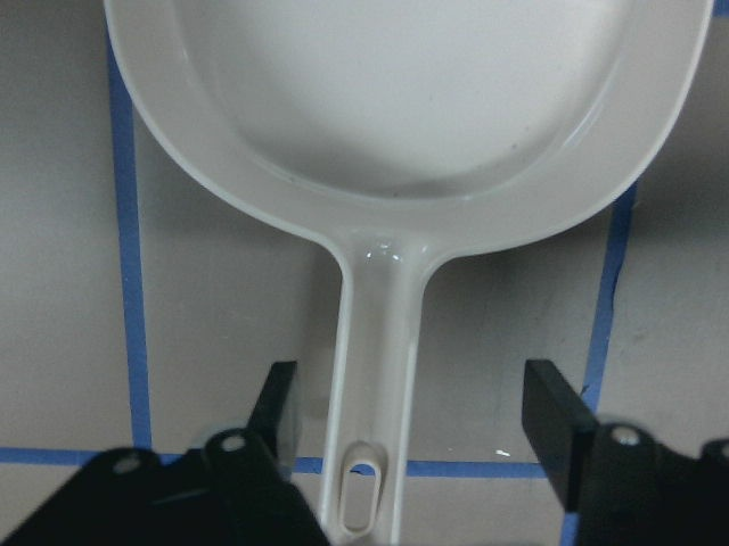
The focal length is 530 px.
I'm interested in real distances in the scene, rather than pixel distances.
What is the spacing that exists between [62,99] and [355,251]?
155 mm

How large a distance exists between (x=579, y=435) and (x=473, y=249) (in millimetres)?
118

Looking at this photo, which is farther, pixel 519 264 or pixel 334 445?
pixel 519 264

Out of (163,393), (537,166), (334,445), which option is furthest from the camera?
(163,393)

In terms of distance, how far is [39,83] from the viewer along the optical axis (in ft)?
0.791

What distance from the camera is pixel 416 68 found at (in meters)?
0.235

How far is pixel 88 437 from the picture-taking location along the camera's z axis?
0.889ft

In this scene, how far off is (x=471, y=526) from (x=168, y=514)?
241 mm

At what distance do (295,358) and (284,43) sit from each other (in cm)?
14.9

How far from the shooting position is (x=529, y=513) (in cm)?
28.8

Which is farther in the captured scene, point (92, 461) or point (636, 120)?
point (636, 120)

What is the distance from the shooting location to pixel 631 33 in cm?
23.2

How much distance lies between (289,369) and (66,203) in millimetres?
170

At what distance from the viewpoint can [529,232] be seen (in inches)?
9.07

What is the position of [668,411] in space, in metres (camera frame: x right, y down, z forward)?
(0.161, 0.075, 0.283)

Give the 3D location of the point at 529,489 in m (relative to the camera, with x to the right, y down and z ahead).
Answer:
(0.087, 0.119, 0.287)

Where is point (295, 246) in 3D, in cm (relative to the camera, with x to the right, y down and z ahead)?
(-3.6, -1.3, 25.9)

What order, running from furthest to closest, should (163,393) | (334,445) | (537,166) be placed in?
1. (163,393)
2. (537,166)
3. (334,445)

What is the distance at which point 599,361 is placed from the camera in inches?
10.91

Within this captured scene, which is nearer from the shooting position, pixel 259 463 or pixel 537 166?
pixel 259 463

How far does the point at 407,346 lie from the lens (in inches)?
8.93

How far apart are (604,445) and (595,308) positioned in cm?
18.2

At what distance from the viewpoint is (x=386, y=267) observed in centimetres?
22.5
